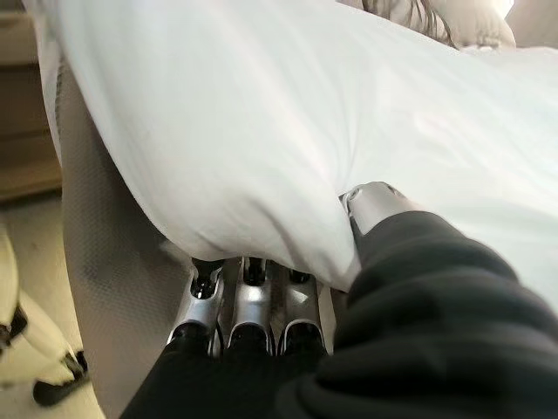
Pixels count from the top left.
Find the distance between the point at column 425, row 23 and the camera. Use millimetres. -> 958 mm
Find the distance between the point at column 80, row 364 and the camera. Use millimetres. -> 502 mm
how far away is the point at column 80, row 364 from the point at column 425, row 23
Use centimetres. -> 137.7 cm
